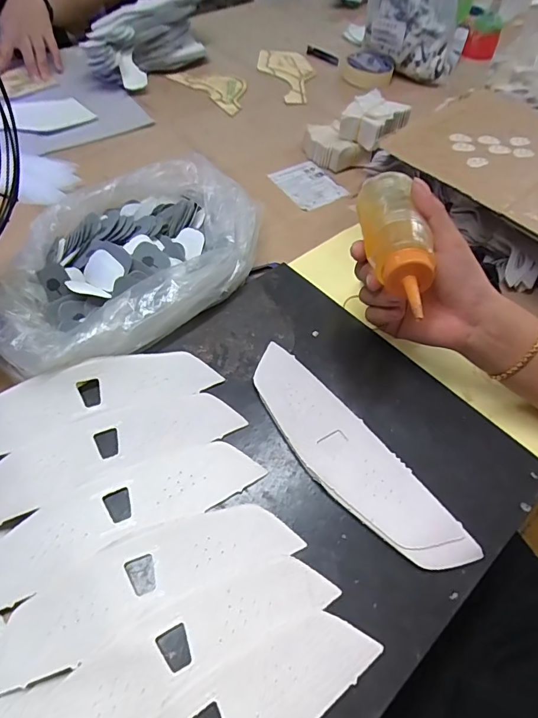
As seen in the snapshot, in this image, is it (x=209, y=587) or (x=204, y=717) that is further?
(x=209, y=587)

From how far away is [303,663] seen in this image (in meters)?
0.257

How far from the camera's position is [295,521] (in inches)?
12.00

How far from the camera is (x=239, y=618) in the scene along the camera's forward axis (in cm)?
26.8

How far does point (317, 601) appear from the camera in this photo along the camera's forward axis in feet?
0.905

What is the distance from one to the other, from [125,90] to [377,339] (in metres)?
0.586

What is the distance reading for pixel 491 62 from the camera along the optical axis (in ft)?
2.541

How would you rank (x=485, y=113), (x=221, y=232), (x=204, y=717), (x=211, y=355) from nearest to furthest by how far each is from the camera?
(x=204, y=717)
(x=211, y=355)
(x=221, y=232)
(x=485, y=113)

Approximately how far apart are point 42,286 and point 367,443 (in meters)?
0.309

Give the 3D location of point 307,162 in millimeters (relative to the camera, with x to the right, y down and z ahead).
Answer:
(52, -267, 586)

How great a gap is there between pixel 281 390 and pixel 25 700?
0.832ft

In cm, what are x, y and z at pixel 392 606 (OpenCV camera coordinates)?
(8.0, 15.9, 27.7)

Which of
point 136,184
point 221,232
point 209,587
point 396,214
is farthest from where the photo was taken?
point 136,184

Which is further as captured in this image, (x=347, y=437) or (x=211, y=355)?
(x=211, y=355)

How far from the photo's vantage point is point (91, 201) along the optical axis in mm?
455

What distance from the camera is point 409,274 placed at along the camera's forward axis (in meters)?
0.300

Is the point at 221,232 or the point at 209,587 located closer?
the point at 209,587

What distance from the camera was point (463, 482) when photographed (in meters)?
0.323

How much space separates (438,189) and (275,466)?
0.364 meters

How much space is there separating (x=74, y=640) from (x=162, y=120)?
0.647m

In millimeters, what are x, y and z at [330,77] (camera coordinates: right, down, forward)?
(102, -472, 722)

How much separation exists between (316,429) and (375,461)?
0.163ft

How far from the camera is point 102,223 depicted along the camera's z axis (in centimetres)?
45.6
